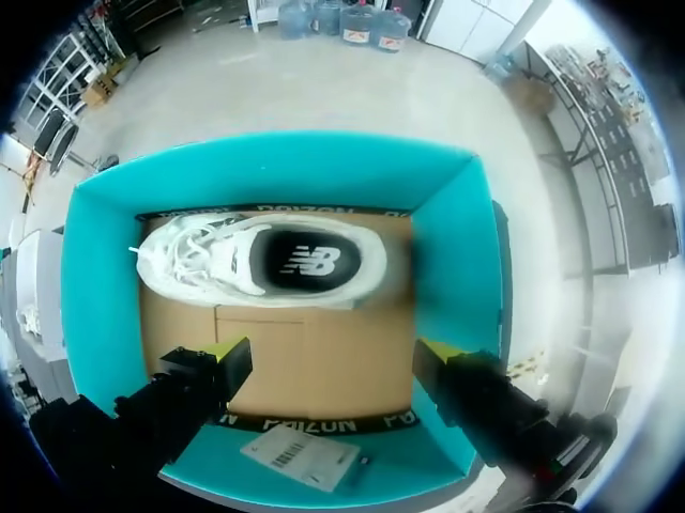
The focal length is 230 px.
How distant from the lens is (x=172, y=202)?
0.213 m

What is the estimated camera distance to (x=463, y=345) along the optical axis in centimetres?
16.1

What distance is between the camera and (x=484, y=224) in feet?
0.458

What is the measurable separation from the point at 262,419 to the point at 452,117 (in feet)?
1.856

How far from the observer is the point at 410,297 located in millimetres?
268

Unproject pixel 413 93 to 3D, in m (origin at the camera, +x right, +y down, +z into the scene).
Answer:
(0.141, -0.299, 0.308)

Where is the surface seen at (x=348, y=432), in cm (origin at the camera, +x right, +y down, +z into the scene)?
(1.6, 20.7, 21.2)

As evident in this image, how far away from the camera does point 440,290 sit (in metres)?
0.208

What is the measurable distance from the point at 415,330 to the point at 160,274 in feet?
0.998

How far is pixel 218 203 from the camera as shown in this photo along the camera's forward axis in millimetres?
233

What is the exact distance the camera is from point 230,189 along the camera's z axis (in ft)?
0.655

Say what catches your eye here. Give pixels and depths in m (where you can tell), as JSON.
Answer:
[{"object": "white shoe", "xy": [262, 260]}, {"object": "teal box", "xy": [269, 172], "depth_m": 0.174}, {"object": "white paper tag", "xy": [301, 459]}]

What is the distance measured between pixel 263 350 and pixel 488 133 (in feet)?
1.751

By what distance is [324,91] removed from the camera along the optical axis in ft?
0.962

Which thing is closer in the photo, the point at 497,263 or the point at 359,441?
the point at 497,263

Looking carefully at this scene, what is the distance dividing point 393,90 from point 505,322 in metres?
0.439

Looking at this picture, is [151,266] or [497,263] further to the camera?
[151,266]

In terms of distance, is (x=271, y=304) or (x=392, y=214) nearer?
(x=271, y=304)
